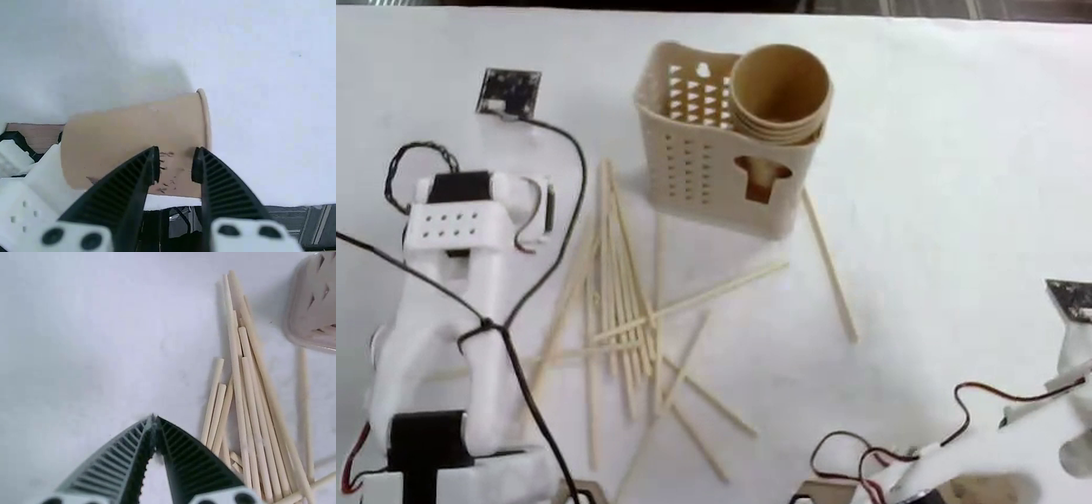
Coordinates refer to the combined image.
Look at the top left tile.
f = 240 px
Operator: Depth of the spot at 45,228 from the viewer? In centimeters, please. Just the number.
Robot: 7.5
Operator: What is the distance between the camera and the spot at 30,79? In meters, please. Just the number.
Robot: 0.182
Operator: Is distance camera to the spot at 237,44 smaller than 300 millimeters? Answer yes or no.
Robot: Yes
